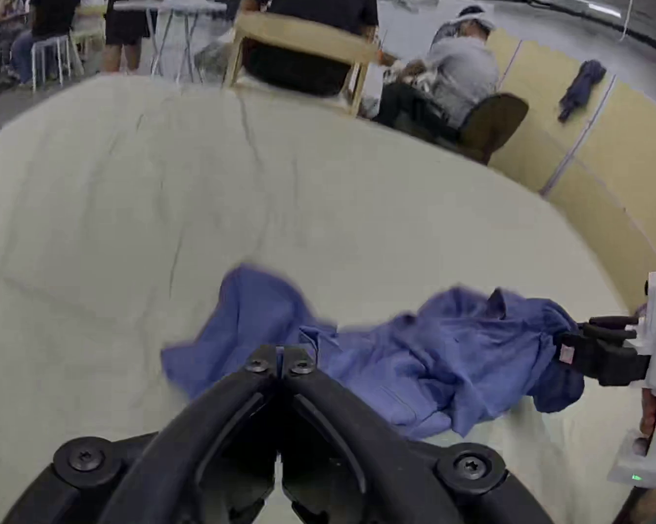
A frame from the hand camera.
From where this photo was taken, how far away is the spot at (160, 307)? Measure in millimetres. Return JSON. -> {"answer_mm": 215}
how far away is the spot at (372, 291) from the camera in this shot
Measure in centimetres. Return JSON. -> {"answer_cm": 31.9}
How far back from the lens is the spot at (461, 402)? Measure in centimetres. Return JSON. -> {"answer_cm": 19.5}
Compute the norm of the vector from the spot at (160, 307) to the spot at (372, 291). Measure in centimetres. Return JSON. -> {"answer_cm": 22.4}
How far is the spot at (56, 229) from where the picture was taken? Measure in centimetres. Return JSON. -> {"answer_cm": 20.5}
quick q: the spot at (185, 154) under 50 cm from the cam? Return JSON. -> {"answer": true}
